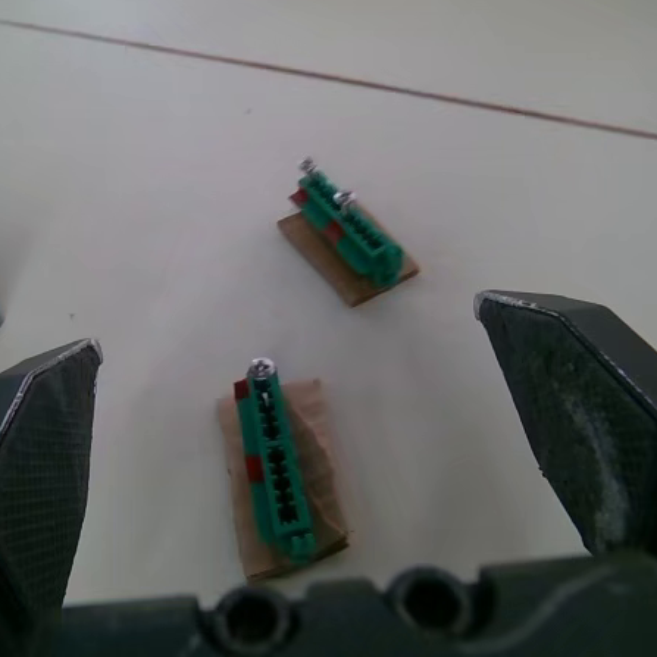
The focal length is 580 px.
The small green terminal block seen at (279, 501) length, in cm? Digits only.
5
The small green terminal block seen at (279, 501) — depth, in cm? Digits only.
12
